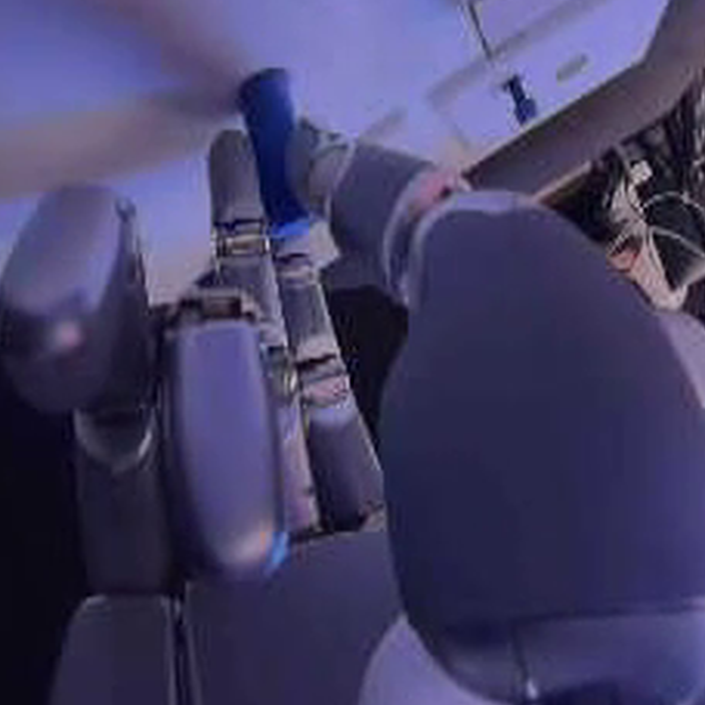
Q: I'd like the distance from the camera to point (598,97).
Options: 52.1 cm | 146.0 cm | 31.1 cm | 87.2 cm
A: 31.1 cm
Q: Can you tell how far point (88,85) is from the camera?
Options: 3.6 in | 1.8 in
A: 3.6 in
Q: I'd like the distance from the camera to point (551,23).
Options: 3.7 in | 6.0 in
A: 6.0 in
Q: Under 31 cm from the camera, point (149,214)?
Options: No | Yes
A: Yes
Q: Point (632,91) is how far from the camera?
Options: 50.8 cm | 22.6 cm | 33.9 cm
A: 33.9 cm
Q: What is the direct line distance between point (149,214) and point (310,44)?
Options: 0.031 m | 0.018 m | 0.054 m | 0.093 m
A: 0.093 m
